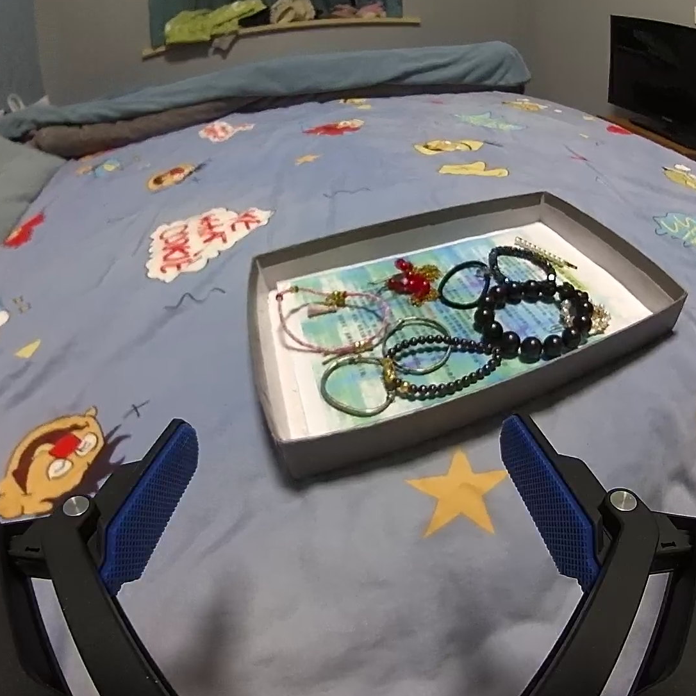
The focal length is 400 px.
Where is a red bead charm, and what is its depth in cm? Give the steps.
Location: (411, 282)
Opposite edges: (390, 277), (436, 288)
Span in pixels = √((436 - 390)² + (288 - 277)²) = 47 px
Actual span ≈ 3.9 cm
Distance from the camera = focal length × actual span / span in pixels = 400 × 3.9 / 47 = 33.2 cm
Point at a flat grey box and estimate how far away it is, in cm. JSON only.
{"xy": [479, 409], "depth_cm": 19.3}
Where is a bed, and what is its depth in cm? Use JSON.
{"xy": [350, 594], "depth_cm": 14.4}
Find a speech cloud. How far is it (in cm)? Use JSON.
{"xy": [202, 245], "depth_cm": 40.3}
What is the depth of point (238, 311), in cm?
31.0
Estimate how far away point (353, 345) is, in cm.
26.2
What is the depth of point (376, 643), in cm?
12.9
